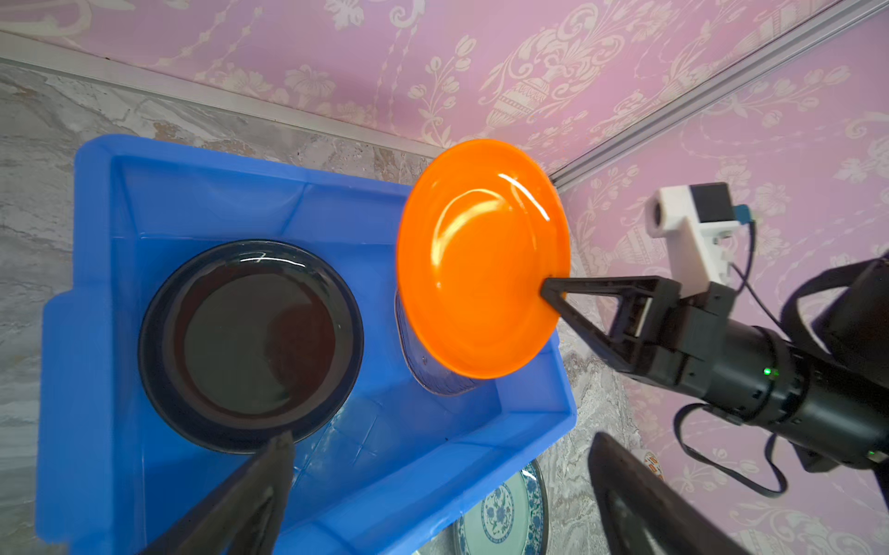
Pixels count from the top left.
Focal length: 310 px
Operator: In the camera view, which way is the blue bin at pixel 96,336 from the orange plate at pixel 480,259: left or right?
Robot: Left.
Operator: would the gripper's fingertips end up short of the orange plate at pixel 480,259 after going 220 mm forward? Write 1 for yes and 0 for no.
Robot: 0
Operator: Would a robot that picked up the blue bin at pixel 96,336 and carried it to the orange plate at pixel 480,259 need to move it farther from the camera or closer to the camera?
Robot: Farther.
